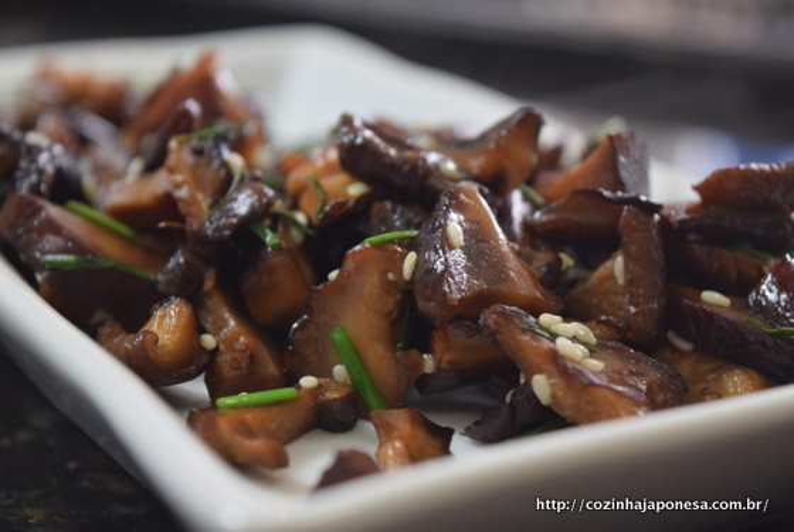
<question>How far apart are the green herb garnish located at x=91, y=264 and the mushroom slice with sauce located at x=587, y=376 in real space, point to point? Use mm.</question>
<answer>Around 70mm.</answer>
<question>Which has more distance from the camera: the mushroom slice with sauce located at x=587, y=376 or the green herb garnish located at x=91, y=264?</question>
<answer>The green herb garnish.</answer>
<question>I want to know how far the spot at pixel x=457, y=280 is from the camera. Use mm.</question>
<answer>Around 154mm.</answer>
